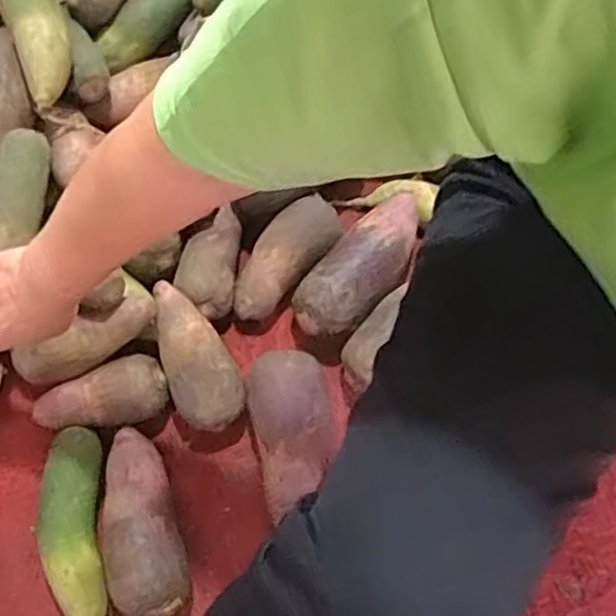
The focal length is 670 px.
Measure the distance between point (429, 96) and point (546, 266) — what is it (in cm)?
23.8

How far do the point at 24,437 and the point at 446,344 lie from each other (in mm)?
475

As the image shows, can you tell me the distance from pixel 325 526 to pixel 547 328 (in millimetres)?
214

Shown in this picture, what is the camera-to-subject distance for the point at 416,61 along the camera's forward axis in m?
0.241

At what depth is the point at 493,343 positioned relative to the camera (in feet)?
1.508

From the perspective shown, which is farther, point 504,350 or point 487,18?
point 504,350

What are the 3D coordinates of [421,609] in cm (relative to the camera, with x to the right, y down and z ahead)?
(5.2, 14.1, 31.4)

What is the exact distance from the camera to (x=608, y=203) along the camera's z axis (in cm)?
29.7

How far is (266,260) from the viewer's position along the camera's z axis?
2.389 ft

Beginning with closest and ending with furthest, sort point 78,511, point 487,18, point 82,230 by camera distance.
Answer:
1. point 487,18
2. point 82,230
3. point 78,511

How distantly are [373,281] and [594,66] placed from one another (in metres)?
0.486

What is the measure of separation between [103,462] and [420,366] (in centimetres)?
35.6

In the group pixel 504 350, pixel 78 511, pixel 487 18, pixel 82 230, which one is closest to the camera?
pixel 487 18

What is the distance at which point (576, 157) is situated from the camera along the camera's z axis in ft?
0.954

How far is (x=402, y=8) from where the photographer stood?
0.764 feet

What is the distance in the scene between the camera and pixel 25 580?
0.647m

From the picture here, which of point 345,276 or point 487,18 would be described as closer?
point 487,18

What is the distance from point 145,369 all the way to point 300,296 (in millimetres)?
179

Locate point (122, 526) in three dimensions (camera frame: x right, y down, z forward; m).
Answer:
(-0.174, 0.204, 0.608)

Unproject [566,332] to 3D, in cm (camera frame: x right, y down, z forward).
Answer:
(16.7, 1.7, 45.5)

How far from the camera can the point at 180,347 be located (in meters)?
0.662

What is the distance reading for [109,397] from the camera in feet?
2.174

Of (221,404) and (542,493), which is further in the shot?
(221,404)
